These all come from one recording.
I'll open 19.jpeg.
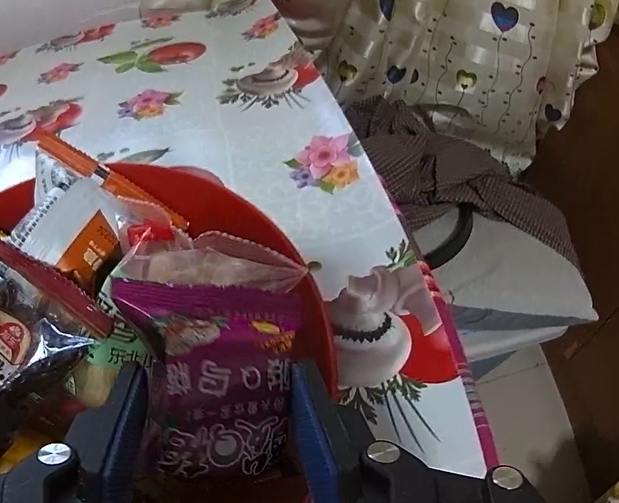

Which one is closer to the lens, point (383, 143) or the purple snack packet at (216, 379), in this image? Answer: purple snack packet at (216, 379)
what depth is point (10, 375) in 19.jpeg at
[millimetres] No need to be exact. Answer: 108
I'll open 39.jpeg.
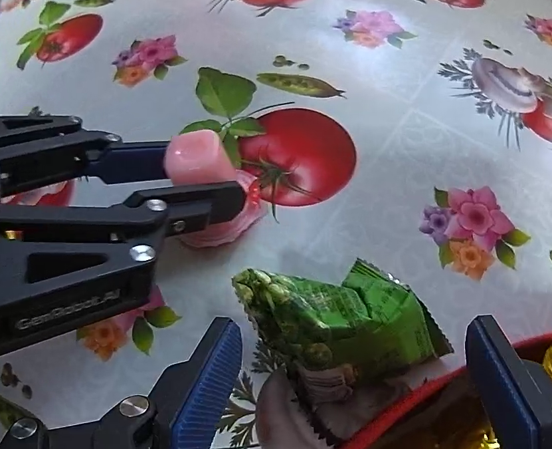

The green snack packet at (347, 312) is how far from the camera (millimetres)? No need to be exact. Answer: 135
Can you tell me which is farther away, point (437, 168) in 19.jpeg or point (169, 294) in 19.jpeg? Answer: point (437, 168) in 19.jpeg
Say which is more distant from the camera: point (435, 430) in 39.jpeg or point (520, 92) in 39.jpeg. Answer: point (520, 92) in 39.jpeg
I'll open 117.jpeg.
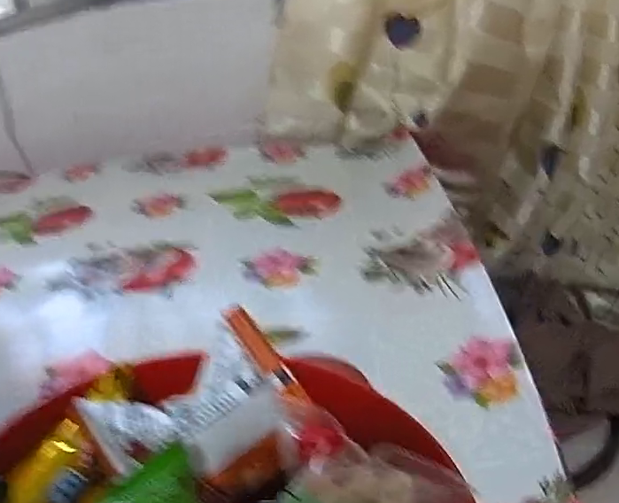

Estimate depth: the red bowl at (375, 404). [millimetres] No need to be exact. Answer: 219
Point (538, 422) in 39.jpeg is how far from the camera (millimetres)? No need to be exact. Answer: 63
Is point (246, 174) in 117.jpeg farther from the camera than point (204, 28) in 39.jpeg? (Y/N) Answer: Y.
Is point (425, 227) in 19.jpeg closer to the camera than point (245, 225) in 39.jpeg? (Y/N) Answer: N.
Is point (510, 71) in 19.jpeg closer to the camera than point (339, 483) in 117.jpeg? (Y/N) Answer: N.
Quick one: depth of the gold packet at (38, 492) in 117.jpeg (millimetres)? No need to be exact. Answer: 175
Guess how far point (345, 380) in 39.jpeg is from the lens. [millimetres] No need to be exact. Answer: 136
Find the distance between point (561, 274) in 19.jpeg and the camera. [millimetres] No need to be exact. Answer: 557
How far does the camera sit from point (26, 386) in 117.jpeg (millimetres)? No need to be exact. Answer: 301
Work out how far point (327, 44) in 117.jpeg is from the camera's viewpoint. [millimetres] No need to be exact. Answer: 593
